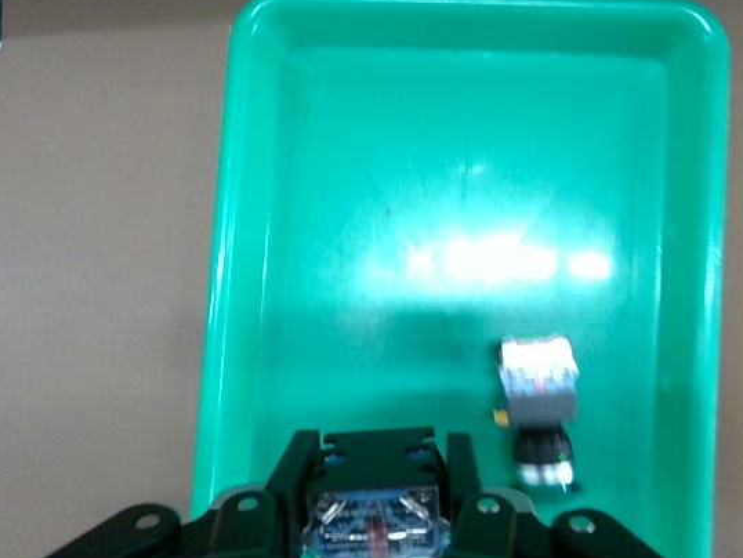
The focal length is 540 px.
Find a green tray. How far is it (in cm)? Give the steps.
Location: (461, 170)
Opposite edges: (213, 257), (720, 295)
Apparent size = √((720 − 213)² + (295 − 257)²) = 508 px
Actual size ≈ 25.0 cm
Distance = focal length × actual size ÷ apparent size = 540 × 25.0 ÷ 508 = 26.6 cm
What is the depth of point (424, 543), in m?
0.135
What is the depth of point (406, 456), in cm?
14.9
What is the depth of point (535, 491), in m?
0.277
